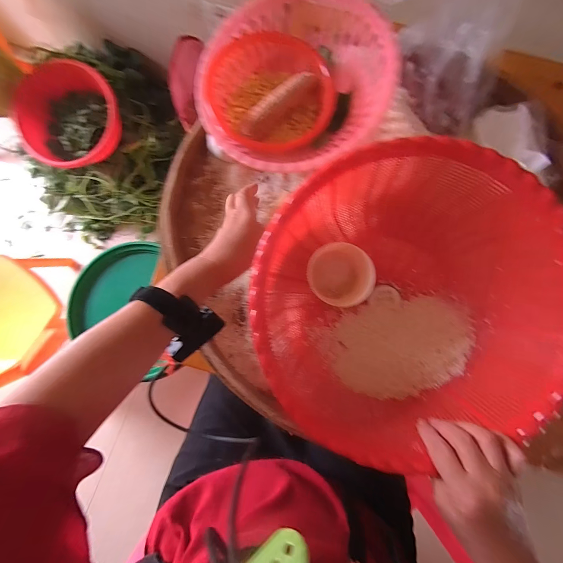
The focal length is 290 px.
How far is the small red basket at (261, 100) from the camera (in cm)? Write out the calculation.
Edge pixels: (202, 92), (336, 92)
True size: about 20.5 cm
Size in pixels = 336 - 202 = 134 px
Distance from the camera = focal length * true size / size in pixels = 290 * 20.5 / 134 = 44.4 cm
